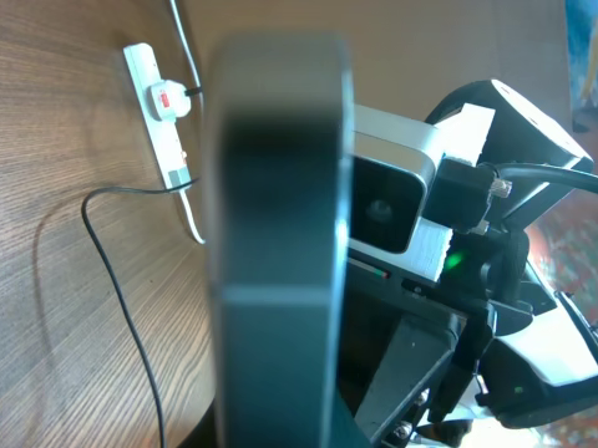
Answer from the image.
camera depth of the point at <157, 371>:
435 mm
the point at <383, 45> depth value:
873 mm
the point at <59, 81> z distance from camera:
369 mm
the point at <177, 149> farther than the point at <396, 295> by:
422 mm
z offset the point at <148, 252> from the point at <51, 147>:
136 mm
